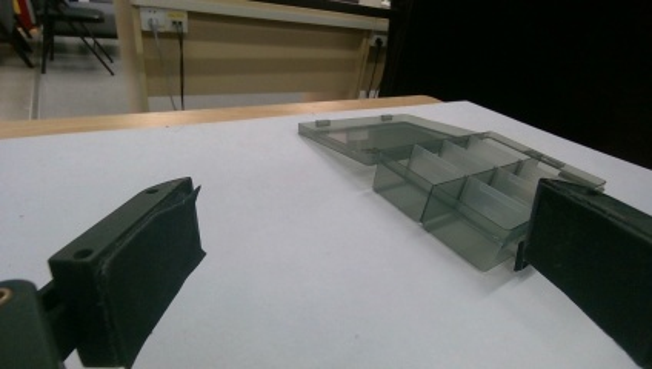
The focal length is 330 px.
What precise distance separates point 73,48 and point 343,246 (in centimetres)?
407.3

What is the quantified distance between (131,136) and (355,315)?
0.964 feet

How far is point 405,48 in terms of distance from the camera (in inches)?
49.68

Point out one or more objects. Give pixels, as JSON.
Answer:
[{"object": "box", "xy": [462, 191]}]

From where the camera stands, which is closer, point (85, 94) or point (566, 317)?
point (566, 317)

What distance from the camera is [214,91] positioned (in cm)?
158.8

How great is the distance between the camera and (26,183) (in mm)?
253

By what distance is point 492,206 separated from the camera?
0.902 ft

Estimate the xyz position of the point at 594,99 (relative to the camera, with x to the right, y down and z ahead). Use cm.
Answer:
(58.5, -18.7, 72.3)

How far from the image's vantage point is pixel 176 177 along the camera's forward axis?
293mm

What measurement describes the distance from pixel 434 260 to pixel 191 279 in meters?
0.170

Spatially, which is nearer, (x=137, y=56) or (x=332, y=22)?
(x=137, y=56)

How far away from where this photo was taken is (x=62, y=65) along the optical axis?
2.769 meters

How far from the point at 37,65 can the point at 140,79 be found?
6.631 feet

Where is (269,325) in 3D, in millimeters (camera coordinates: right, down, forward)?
(-31, 77, 182)

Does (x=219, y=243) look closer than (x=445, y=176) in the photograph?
Yes

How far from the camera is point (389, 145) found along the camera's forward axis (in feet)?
1.350

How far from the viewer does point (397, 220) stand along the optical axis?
28.8cm
